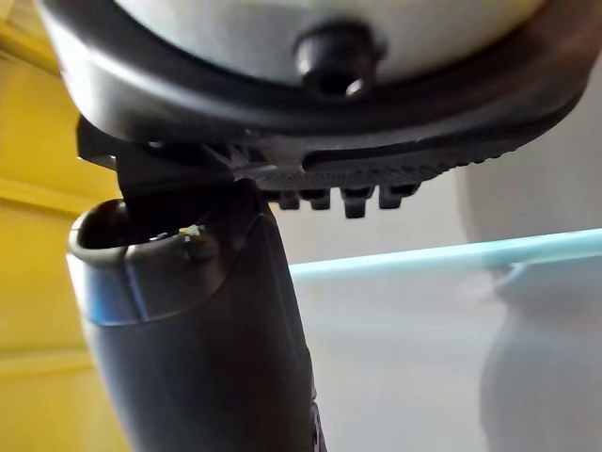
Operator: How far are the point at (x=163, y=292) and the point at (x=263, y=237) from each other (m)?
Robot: 0.03
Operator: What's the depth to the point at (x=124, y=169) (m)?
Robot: 0.07
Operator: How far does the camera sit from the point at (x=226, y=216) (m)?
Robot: 0.07
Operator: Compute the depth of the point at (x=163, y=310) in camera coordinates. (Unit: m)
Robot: 0.06
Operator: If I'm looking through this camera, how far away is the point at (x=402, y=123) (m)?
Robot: 0.06
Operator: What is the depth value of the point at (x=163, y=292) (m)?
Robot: 0.06
